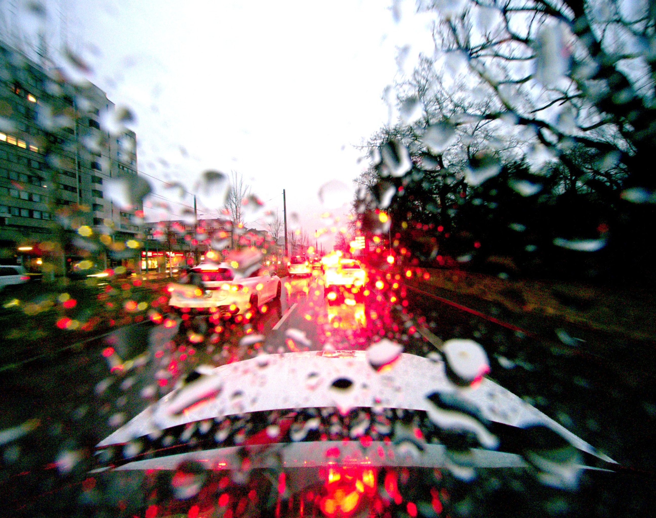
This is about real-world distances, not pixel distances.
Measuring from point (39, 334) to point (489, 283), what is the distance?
431 inches

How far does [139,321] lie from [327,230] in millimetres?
41886

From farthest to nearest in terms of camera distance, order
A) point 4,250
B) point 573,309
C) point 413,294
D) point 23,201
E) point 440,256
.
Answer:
point 23,201 > point 4,250 > point 413,294 > point 440,256 > point 573,309

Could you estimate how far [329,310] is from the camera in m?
10.1

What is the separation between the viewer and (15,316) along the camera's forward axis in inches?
261

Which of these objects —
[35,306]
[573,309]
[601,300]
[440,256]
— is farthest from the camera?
[440,256]

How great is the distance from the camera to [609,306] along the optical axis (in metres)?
4.14

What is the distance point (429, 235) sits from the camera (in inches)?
726

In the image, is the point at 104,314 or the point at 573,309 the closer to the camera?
the point at 573,309

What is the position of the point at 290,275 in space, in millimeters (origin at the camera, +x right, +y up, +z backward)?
(-3471, -1488, -20421)

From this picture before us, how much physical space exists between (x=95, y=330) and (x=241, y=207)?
11.5 metres

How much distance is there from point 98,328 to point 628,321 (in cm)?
962

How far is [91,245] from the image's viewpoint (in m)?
36.9

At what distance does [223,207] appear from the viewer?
15.2 metres

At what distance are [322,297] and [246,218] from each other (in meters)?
8.28

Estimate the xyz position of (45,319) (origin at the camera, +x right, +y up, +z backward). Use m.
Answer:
(-7.52, -1.60, -6.42)

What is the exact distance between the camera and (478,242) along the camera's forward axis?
9.88 metres

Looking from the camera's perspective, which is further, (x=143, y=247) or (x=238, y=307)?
(x=143, y=247)

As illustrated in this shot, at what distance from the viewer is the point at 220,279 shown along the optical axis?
17.6 ft

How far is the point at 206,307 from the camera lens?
5.19m

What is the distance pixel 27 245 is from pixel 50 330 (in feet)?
146

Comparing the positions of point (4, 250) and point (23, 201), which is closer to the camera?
point (4, 250)

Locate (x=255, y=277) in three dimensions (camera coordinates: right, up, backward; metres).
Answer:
(-2.10, -0.52, -6.71)
